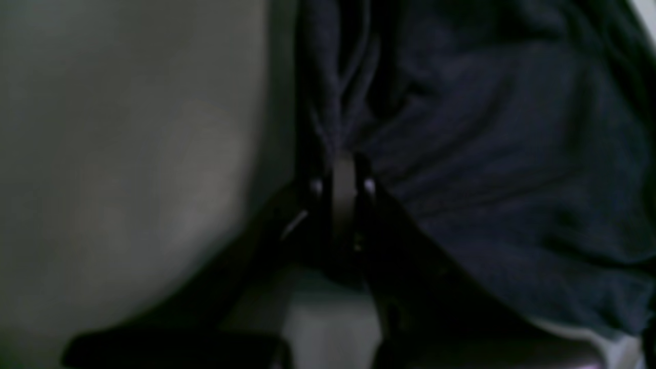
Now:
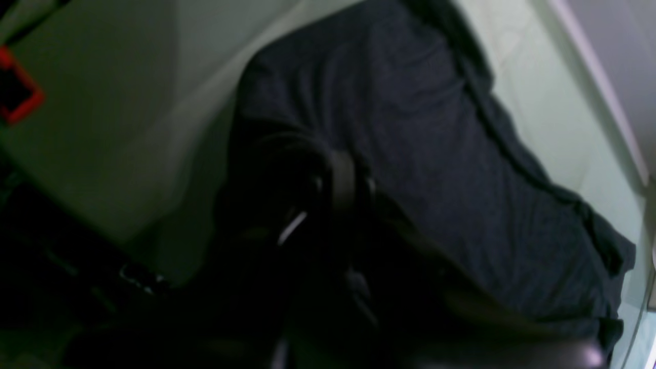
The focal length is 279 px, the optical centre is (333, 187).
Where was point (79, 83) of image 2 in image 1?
out of view
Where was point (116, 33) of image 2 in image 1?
out of view
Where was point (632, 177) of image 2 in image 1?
out of view
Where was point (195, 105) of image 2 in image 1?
out of view
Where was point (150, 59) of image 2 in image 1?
out of view
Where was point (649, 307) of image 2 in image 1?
out of view
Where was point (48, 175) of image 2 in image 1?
out of view
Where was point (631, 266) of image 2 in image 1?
out of view
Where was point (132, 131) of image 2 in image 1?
out of view
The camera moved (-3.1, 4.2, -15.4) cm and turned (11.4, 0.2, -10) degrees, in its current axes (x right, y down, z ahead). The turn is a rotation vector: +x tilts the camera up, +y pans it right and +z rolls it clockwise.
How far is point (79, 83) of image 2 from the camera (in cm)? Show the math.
Same point in image 1: out of view, so can't triangulate
Depth by eye ≈ 19.5 cm
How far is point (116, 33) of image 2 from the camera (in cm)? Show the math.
Same point in image 1: out of view, so can't triangulate
Depth by eye ≈ 20.8 cm
